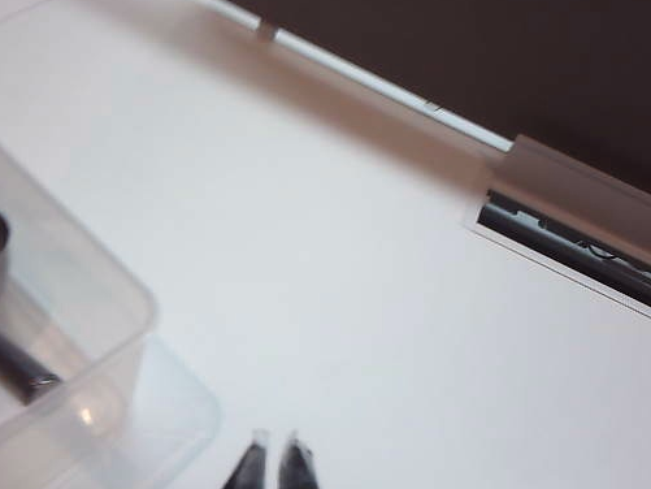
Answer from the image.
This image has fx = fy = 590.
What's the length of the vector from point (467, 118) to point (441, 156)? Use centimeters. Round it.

My estimate is 5 centimeters.

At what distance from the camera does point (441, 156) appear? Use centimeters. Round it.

64 centimeters or so.

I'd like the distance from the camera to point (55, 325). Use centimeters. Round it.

Its depth is about 40 centimeters.

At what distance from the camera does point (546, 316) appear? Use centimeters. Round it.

Maybe 52 centimeters.

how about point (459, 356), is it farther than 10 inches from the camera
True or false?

true

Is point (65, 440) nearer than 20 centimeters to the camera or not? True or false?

false

